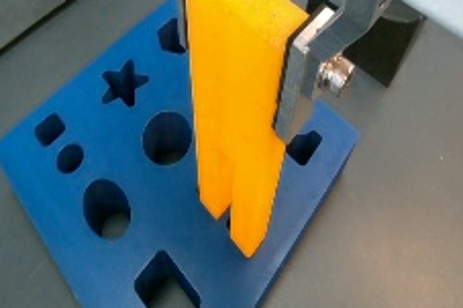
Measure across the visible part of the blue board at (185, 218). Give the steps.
True span ~ 23.2 cm
Edge pixels: (34, 115), (273, 278)
Apparent span = sqrt((273 - 34)**2 + (278 - 115)**2) = 289 px
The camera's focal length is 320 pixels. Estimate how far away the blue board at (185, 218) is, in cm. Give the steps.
Distance from the camera = focal length * true span / apparent span = 320 * 23.2 / 289 = 25.7 cm
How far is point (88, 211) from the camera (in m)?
0.26
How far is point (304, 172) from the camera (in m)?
0.26
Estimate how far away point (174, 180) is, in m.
0.26
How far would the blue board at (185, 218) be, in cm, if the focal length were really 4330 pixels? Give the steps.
Distance from the camera = focal length * true span / apparent span = 4330 * 23.2 / 289 = 347.6 cm
